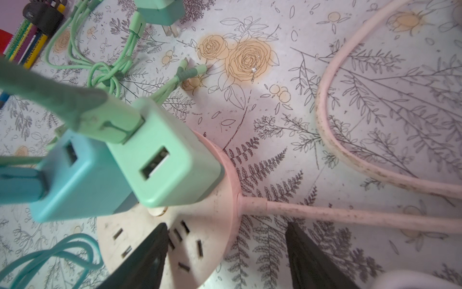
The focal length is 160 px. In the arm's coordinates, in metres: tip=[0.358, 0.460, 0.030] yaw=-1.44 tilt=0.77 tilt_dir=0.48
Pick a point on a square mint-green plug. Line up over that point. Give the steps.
Square mint-green plug: at (170, 169)
Going straight down, the gripper lands at: (226, 232)
Offset right in the image ≈ -0.009 m
Offset up in the image ≈ 0.030 m
Image right, in the arm's axes = (cos(yaw), sin(yaw)) = (cos(-1.44), sin(-1.44)) = (0.130, -0.991)
Image up, in the arm's axes = (-sin(yaw), cos(yaw)) = (0.991, 0.130)
Move = offset right × image right + offset up × image up = -0.009 × (0.130, -0.991) + 0.030 × (0.991, 0.130) = (0.029, 0.013) m
Goal = tip + move = (0.358, 0.460) + (0.029, 0.013) = (0.387, 0.473) m
Distance to move = √(0.029² + 0.013²) = 0.032 m
Already lined up (within 0.02 m)? 0.032 ≥ 0.02, so no
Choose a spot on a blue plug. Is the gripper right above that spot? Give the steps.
Blue plug: at (89, 190)
Going straight down, the gripper lands at: (226, 232)
Offset right in the image ≈ -0.051 m
Offset up in the image ≈ 0.023 m
Image right, in the arm's axes = (cos(yaw), sin(yaw)) = (cos(-1.44), sin(-1.44)) = (0.130, -0.991)
Image up, in the arm's axes = (-sin(yaw), cos(yaw)) = (0.991, 0.130)
Move = offset right × image right + offset up × image up = -0.051 × (0.130, -0.991) + 0.023 × (0.991, 0.130) = (0.016, 0.054) m
Goal = tip + move = (0.358, 0.460) + (0.016, 0.054) = (0.374, 0.514) m
Distance to move = √(0.016² + 0.054²) = 0.056 m
Lined up (within 0.02 m)? 0.056 ≥ 0.02, so no
